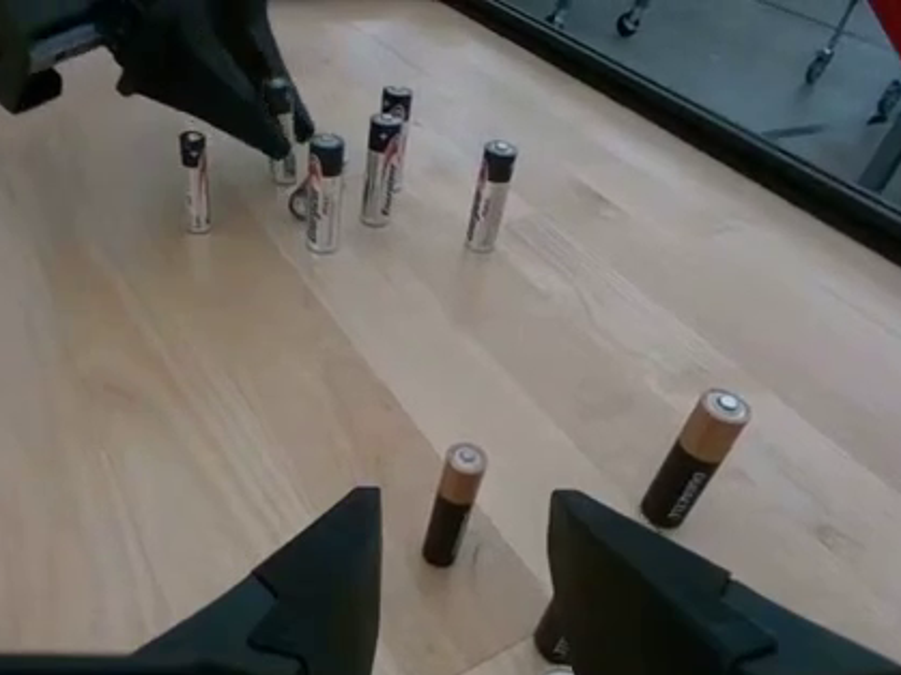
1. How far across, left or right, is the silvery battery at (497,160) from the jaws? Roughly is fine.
Right by 3 cm.
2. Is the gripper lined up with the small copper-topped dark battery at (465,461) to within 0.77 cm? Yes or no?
No.
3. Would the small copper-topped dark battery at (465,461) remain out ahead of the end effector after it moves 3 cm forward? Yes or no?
Yes.
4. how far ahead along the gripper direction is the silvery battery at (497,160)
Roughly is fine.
21 cm.
